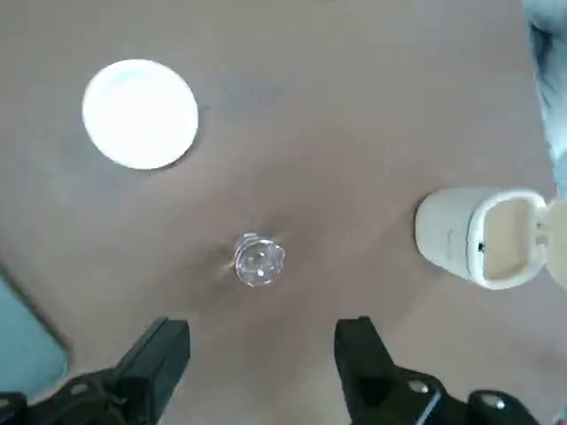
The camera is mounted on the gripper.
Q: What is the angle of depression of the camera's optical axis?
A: 71 degrees
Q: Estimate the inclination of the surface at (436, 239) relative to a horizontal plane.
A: 86 degrees
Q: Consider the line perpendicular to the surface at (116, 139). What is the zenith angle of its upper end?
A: 37 degrees
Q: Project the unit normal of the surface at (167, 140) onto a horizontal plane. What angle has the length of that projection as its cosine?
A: 53 degrees
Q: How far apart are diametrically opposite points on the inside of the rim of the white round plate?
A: 108 mm
